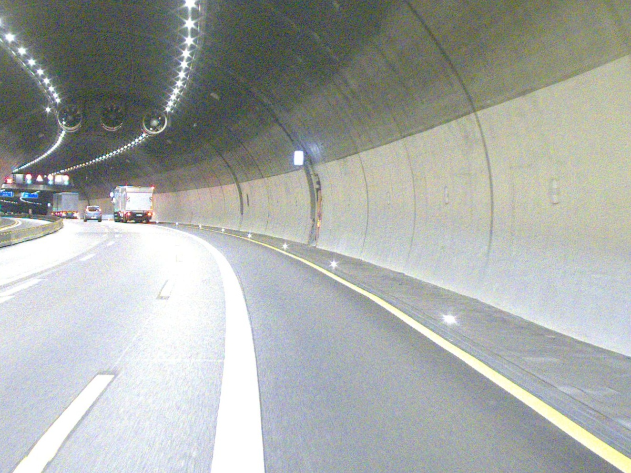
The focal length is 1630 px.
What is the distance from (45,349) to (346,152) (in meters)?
36.4

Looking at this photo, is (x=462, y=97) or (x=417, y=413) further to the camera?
(x=462, y=97)

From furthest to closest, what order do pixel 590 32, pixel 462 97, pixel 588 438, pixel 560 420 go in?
pixel 462 97 → pixel 590 32 → pixel 560 420 → pixel 588 438

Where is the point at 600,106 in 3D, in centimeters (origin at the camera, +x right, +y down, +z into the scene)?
(322, -146, 1853)

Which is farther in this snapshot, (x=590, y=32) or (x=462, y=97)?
(x=462, y=97)

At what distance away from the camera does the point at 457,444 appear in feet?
34.9

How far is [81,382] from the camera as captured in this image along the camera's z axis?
45.3 ft

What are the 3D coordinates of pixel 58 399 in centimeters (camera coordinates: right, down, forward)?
(-197, 125, 1252)

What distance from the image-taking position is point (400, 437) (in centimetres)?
1079

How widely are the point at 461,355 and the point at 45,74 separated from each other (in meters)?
59.7

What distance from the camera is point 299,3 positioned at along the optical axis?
3765 cm

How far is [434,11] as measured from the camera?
83.3ft

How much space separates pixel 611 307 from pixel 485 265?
944 centimetres

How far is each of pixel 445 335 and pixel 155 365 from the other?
4.91 meters

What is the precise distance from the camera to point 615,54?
1709 cm

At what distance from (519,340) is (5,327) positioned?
251 inches

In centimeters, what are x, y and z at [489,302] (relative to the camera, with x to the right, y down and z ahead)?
(263, 99, 2473)

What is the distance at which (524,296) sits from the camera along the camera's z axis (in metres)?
23.2

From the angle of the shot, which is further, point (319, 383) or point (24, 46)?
point (24, 46)

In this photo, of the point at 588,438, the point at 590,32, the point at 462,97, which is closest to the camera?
the point at 588,438

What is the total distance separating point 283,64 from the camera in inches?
2015

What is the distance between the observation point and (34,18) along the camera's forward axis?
185 feet

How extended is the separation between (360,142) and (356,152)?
1.77m
